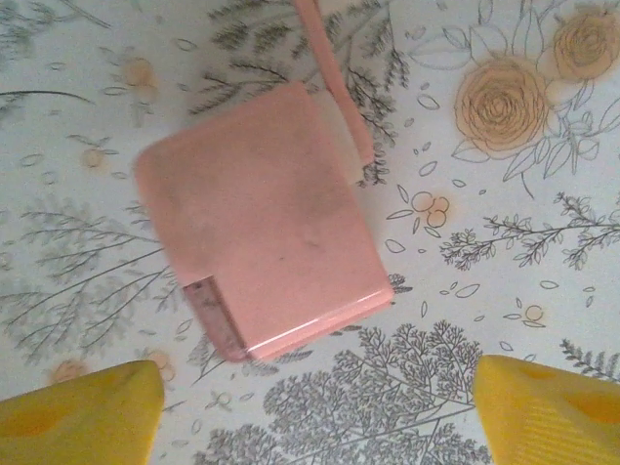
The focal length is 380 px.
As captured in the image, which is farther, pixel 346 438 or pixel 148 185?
pixel 346 438

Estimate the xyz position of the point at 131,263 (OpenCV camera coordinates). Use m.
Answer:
(-0.082, 0.014, 0.175)

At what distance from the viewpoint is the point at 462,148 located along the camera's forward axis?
0.533ft

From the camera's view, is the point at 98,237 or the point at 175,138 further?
the point at 98,237

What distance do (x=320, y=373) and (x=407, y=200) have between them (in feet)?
0.291

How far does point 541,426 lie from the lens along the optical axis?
6.8 centimetres

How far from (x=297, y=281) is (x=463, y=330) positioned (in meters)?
0.095

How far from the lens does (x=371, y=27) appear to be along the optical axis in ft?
0.518

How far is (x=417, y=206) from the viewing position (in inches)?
6.54

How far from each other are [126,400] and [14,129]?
15.5cm

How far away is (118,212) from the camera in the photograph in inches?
6.79

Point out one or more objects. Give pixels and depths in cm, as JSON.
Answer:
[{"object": "small pink rectangular box", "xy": [263, 222], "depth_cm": 11.9}]

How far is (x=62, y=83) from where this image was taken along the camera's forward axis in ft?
0.546

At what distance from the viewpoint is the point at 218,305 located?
12.1 centimetres

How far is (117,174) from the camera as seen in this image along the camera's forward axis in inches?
6.70

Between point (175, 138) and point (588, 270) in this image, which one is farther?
point (588, 270)

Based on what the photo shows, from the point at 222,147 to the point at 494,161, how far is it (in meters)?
0.116

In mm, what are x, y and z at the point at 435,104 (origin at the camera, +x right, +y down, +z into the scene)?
(53, -54, 160)
